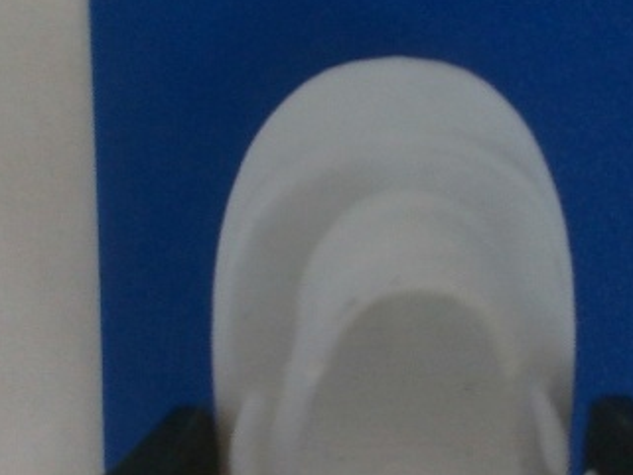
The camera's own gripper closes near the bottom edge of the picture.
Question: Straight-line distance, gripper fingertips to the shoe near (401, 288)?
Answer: 27 mm

